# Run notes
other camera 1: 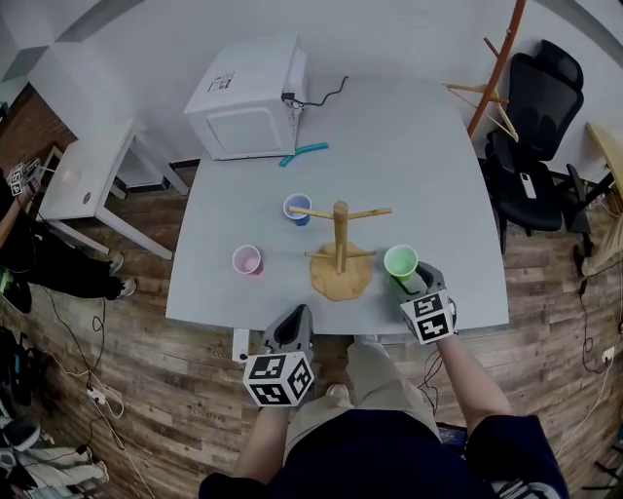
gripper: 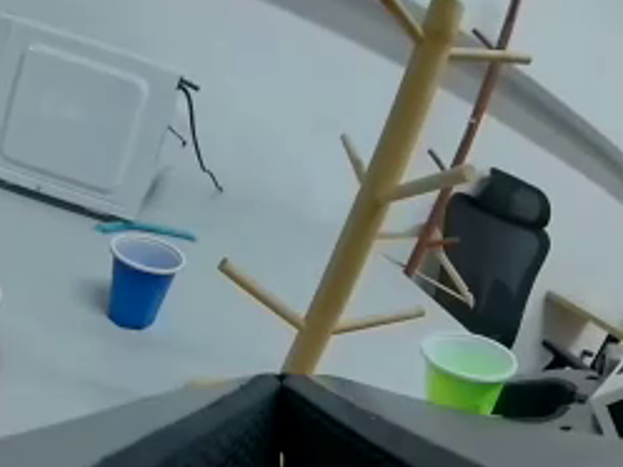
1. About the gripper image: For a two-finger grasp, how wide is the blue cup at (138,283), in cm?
5.9
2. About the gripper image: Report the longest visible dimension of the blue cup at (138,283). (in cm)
9.5
